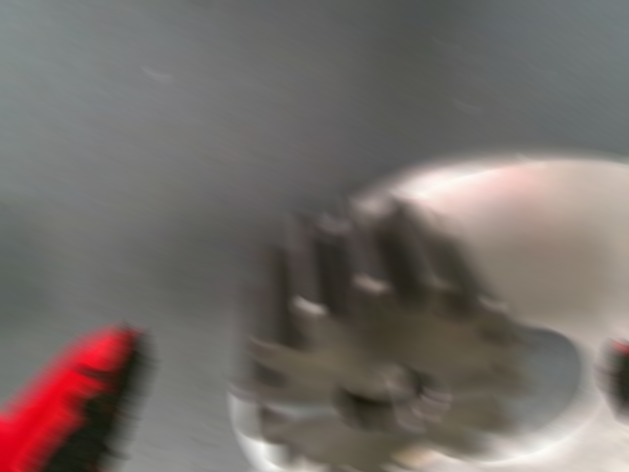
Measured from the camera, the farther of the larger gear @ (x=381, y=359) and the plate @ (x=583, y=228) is the plate.
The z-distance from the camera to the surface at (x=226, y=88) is 10 cm.
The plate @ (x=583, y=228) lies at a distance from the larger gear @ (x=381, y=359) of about 6 cm.
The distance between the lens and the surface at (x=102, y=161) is 11 cm.
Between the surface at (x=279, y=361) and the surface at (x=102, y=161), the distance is 6 cm.
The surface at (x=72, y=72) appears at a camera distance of 10 cm.
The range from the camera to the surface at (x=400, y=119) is 10 cm.
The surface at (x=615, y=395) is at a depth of 10 cm.
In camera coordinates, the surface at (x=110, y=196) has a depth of 11 cm.
